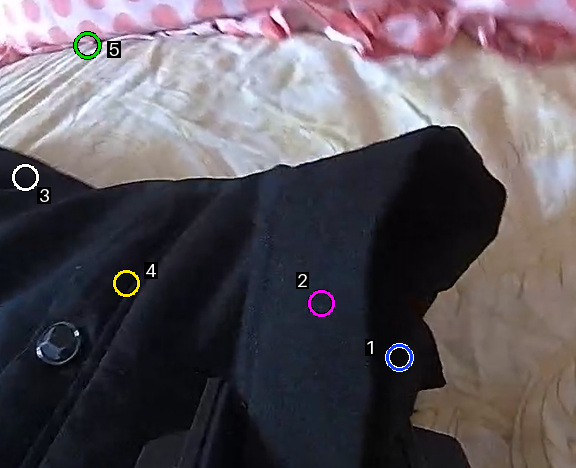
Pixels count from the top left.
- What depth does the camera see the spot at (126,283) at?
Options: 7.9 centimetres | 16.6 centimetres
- 16.6 centimetres
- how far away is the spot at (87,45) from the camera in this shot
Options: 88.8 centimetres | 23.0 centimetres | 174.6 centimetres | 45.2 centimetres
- 45.2 centimetres
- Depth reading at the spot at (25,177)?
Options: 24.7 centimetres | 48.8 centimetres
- 24.7 centimetres
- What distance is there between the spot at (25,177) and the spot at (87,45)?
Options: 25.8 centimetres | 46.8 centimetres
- 25.8 centimetres
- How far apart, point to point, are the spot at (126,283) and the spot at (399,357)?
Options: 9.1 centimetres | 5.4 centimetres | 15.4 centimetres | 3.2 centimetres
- 9.1 centimetres
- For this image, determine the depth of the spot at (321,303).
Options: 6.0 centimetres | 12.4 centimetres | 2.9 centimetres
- 12.4 centimetres
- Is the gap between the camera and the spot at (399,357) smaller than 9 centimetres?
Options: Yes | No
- No
